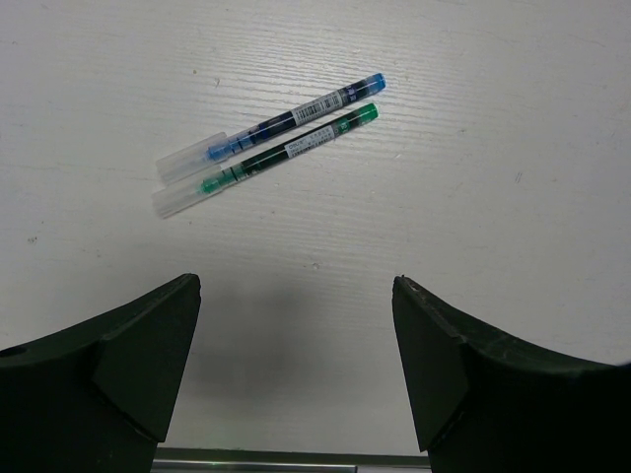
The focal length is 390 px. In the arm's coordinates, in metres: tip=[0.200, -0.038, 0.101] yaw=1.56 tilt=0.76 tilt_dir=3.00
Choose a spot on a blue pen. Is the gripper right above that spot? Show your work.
Blue pen: at (207, 153)
Spot straight below the gripper: (282, 247)
Offset right in the image ~ -0.044 m
Offset up in the image ~ 0.057 m
Image right, in the arm's axes = (cos(yaw), sin(yaw)) = (cos(1.56), sin(1.56)) = (0.011, 1.000)
Image up, in the arm's axes = (-sin(yaw), cos(yaw)) = (-1.000, 0.011)
Move = offset right * image right + offset up * image up = -0.044 * (0.011, 1.000) + 0.057 * (-1.000, 0.011) = (-0.057, -0.043) m
Goal = tip + move = (0.200, -0.038) + (-0.057, -0.043) = (0.143, -0.081) m
Distance to move = sqrt((-0.057)**2 + (-0.043)**2) = 0.071 m
Lined up (within 0.02 m)? 0.071 >= 0.02, so no
